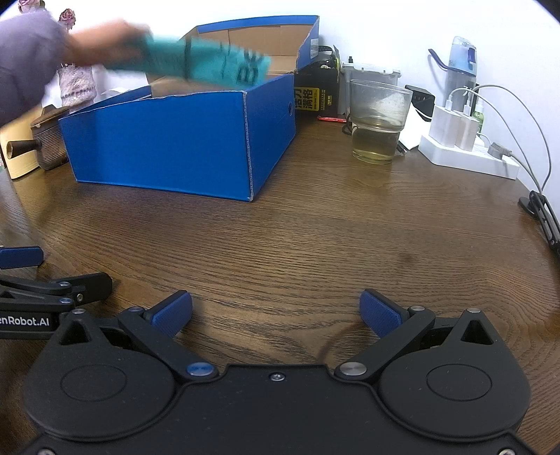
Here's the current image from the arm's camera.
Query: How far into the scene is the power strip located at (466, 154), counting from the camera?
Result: 308 mm from the camera.
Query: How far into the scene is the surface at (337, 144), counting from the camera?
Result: 359 mm from the camera.
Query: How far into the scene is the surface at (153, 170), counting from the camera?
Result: 244 mm from the camera.
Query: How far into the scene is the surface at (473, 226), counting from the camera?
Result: 213 mm from the camera.
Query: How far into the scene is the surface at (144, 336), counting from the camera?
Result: 66 mm from the camera.
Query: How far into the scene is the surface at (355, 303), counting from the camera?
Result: 153 mm from the camera.
